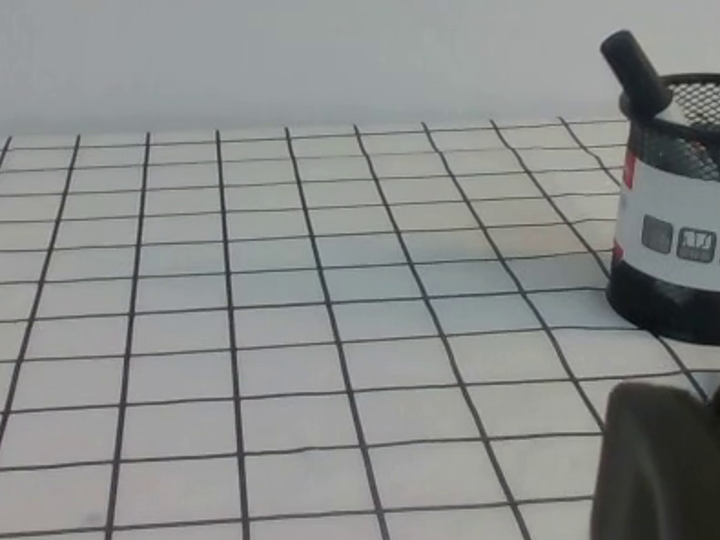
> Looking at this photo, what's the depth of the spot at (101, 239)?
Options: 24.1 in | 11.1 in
24.1 in
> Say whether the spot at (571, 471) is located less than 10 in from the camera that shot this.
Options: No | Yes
No
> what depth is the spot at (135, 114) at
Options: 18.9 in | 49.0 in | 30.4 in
30.4 in
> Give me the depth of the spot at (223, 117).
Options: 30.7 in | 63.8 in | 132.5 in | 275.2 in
30.7 in
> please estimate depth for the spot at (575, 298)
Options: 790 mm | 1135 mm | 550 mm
550 mm
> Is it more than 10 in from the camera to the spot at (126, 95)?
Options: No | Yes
Yes
